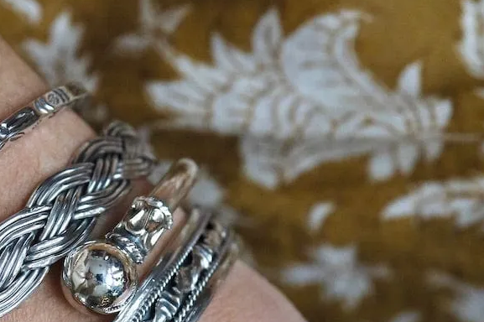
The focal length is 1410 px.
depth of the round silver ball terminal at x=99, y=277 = 188 millimeters
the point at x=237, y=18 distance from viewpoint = 235 millimeters
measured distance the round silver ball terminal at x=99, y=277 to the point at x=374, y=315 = 77 millimeters
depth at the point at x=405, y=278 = 246 millimeters
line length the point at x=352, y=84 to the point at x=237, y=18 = 22 millimeters
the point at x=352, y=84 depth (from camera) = 236 millimeters
